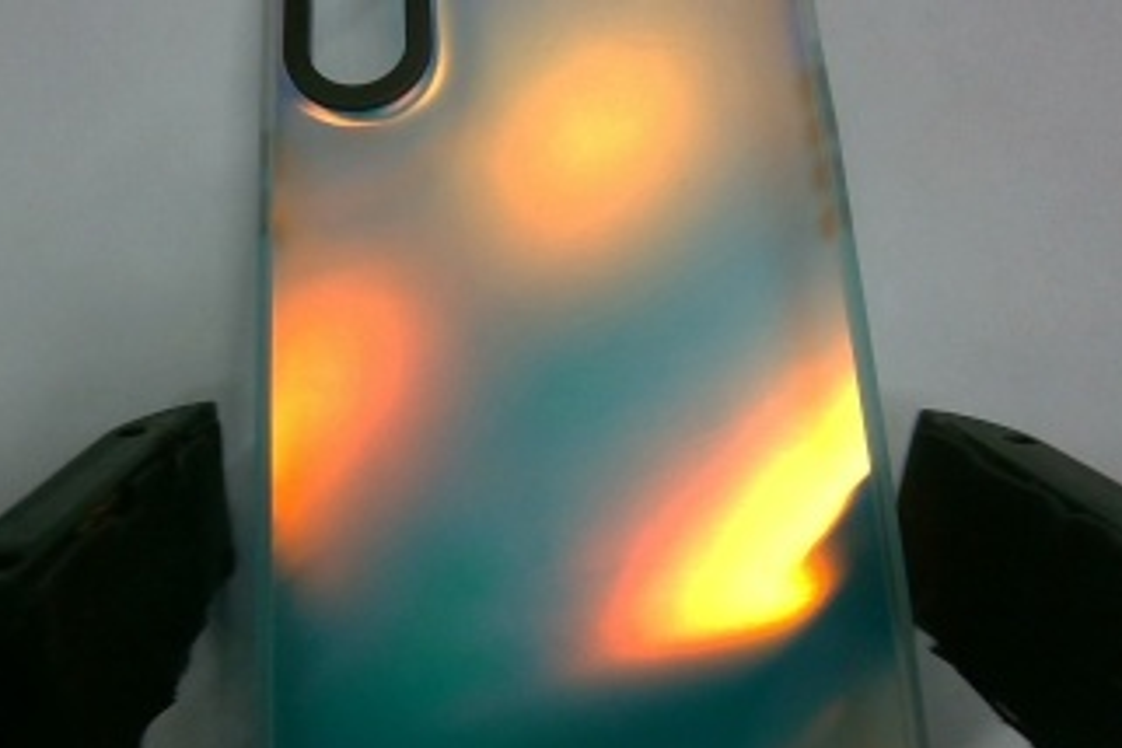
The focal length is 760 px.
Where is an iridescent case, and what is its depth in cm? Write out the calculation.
Location: (588, 637)
Edges: (270, 419), (879, 419)
Size in pixels = 879 - 270 = 609 px
Actual size ≈ 7.3 cm
Depth = focal length · actual size / size in pixels = 760 · 7.3 / 609 = 9.1 cm
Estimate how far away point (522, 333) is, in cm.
9.2
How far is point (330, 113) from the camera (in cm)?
10.6
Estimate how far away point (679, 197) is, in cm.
9.6
